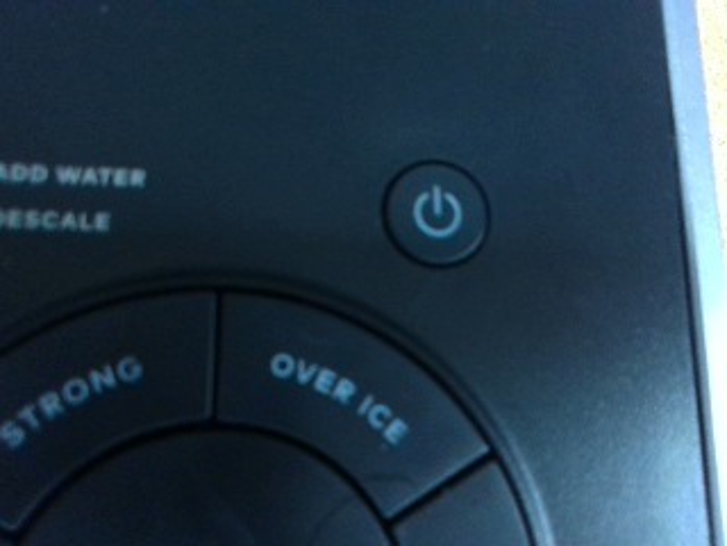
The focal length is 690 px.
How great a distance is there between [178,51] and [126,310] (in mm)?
29

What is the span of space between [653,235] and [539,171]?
0.015 m

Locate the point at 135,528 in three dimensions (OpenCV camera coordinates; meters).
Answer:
(-0.022, 0.024, 0.065)

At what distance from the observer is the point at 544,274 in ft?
0.258

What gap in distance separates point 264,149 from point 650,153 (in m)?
0.046

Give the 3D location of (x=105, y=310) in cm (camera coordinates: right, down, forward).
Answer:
(-2.6, 0.4, 6.8)

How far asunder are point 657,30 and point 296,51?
0.046 meters

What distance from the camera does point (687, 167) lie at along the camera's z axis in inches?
3.37

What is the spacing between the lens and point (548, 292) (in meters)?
0.078

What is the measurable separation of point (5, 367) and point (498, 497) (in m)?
0.050

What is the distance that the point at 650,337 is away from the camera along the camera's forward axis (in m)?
0.080

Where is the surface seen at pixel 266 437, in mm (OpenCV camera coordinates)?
(-11, 16, 69)

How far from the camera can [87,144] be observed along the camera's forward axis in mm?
72

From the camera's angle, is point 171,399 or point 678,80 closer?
point 171,399

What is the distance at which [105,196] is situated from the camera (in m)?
0.071

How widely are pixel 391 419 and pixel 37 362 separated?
0.114ft

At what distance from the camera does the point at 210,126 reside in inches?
2.95

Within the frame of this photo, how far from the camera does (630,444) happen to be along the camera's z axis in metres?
0.077

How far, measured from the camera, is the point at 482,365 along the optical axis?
0.075 m
